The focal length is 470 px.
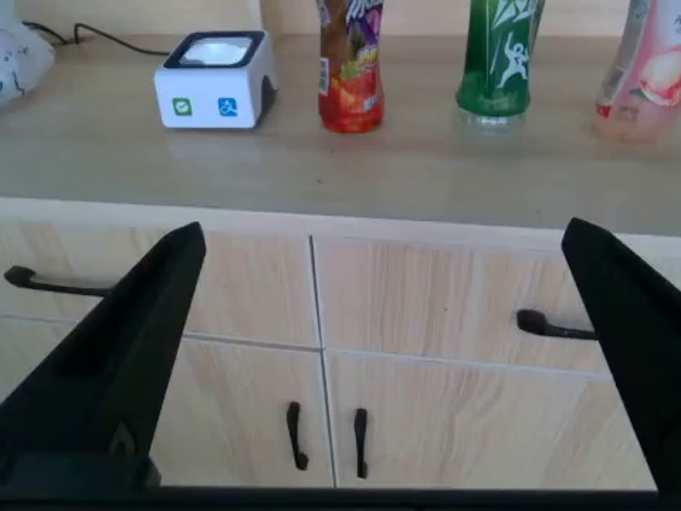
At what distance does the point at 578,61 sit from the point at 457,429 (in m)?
0.51

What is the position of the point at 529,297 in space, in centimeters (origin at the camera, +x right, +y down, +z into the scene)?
(16.0, 3.6, 38.6)

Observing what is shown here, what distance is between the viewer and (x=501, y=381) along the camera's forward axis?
1.537 ft

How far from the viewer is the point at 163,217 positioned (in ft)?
1.28

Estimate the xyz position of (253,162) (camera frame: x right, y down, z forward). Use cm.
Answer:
(-8.1, -8.6, 43.4)

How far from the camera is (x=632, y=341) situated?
3.57 inches

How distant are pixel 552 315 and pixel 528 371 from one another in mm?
84

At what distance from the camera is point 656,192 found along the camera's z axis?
369 mm

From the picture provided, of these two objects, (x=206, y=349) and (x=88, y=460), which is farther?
(x=206, y=349)

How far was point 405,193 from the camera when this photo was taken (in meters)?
0.38

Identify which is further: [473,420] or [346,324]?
[473,420]

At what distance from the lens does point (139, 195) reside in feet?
1.31

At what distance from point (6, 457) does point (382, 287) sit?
34.7 cm

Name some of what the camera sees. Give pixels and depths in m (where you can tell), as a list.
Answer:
- pink-labelled bottle (650,74): 0.387 m
- white barcode scanner (216,80): 0.452 m
- tea bottle (351,68): 0.420 m
- green-labelled clear bottle (505,60)

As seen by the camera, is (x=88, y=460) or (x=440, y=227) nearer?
(x=88, y=460)

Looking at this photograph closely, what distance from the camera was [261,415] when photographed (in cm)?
58.6

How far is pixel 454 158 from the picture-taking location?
0.42 meters

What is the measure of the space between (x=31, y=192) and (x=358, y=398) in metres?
0.38
